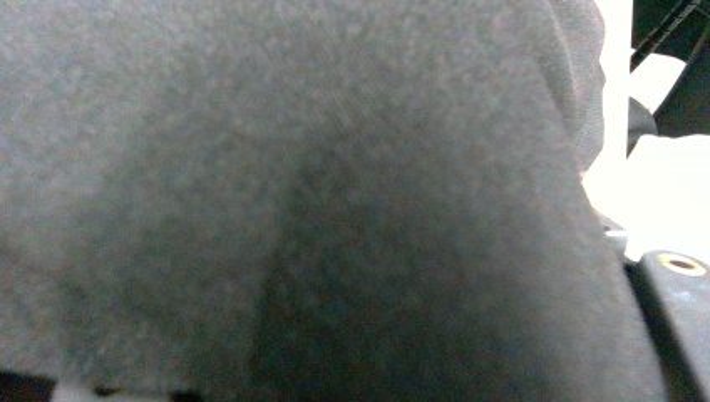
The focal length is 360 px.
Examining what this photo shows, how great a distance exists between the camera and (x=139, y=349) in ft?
0.16

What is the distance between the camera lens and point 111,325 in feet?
0.16

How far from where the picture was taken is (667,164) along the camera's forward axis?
241 mm

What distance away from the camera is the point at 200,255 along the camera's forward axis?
48 mm

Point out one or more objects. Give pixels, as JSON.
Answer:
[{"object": "grey-black cloth", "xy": [335, 201]}]

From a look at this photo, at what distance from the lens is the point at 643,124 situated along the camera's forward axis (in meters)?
0.28

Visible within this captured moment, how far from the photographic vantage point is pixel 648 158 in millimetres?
252
